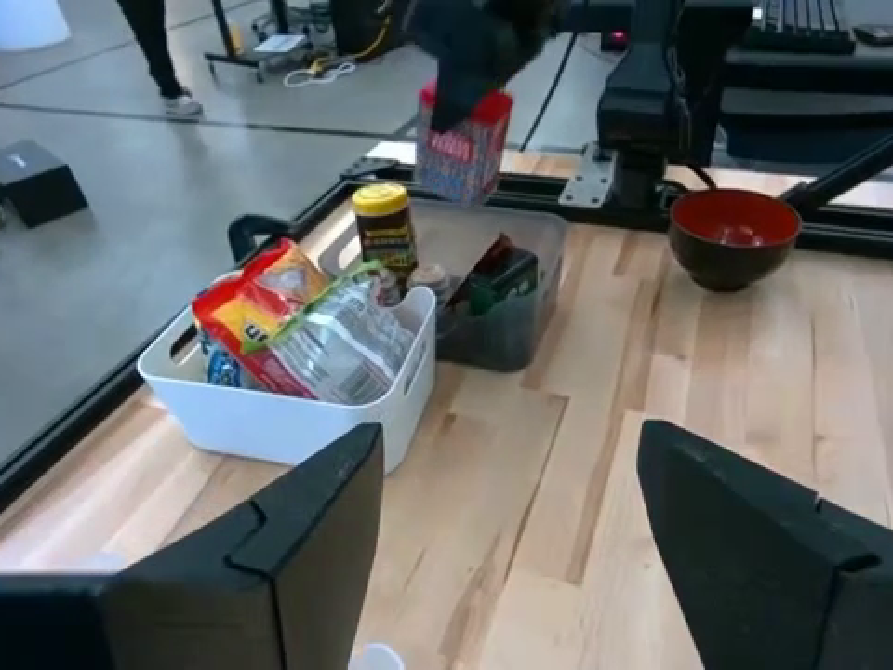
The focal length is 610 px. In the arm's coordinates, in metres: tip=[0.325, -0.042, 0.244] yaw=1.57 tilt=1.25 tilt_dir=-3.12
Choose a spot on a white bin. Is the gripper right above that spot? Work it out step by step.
White bin: at (294, 380)
Where the gripper would land: below the picture
Error right in the picture: about -0.124 m
Error up in the picture: about 0.209 m
Picture right, in the arm's axes = (cos(yaw), sin(yaw)) = (cos(1.57), sin(1.57)) = (0.001, 1.000)
Picture up, in the arm's axes = (-sin(yaw), cos(yaw)) = (-1.000, 0.001)
Move = error right * picture right + error up * picture up = -0.124 * (0.001, 1.000) + 0.209 * (-1.000, 0.001) = (-0.209, -0.124) m
Target = tip + move = (0.325, -0.042) + (-0.209, -0.124) = (0.116, -0.166) m
Distance to move = sqrt((-0.209)^2 + (-0.124)^2) = 0.243 m
Lined up (within 0.02 m)? 0.243 >= 0.02, so no
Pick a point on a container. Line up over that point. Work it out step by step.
Container: at (466, 151)
Where the gripper would land: below the picture
Error right in the picture: about -0.009 m
Error up in the picture: about 0.376 m
Picture right, in the arm's axes = (cos(yaw), sin(yaw)) = (cos(1.57), sin(1.57)) = (0.001, 1.000)
Picture up, in the arm's axes = (-sin(yaw), cos(yaw)) = (-1.000, 0.001)
Move = error right * picture right + error up * picture up = -0.009 * (0.001, 1.000) + 0.376 * (-1.000, 0.001) = (-0.376, -0.009) m
Target = tip + move = (0.325, -0.042) + (-0.376, -0.009) = (-0.051, -0.051) m
Distance to move = sqrt((-0.376)^2 + (-0.009)^2) = 0.376 m
Lined up to begin with (within 0.02 m)? 0.376 >= 0.02, so no
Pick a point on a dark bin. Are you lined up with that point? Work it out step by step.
Dark bin: at (497, 296)
Where the gripper would land: below the picture
Error right in the picture: about 0.010 m
Error up in the picture: about 0.312 m
Picture right, in the arm's axes = (cos(yaw), sin(yaw)) = (cos(1.57), sin(1.57)) = (0.001, 1.000)
Picture up, in the arm's axes = (-sin(yaw), cos(yaw)) = (-1.000, 0.001)
Move = error right * picture right + error up * picture up = 0.010 * (0.001, 1.000) + 0.312 * (-1.000, 0.001) = (-0.312, 0.010) m
Target = tip + move = (0.325, -0.042) + (-0.312, 0.010) = (0.013, -0.032) m
Distance to move = sqrt((-0.312)^2 + 0.010^2) = 0.312 m
Lined up (within 0.02 m)? 0.312 >= 0.02, so no
